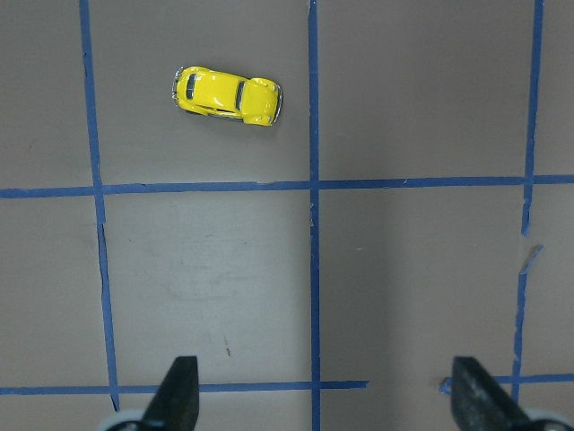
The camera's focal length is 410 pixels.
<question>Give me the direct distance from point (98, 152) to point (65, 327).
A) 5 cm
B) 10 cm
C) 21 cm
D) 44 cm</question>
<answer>C</answer>
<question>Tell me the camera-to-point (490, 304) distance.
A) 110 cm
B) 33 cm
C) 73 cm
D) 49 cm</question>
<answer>D</answer>
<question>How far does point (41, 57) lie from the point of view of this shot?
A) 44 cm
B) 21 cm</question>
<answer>A</answer>
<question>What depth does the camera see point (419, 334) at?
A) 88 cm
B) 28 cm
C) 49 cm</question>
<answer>C</answer>
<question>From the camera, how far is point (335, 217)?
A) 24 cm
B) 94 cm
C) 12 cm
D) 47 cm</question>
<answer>D</answer>
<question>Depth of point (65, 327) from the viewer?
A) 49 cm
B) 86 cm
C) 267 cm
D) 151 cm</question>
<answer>A</answer>
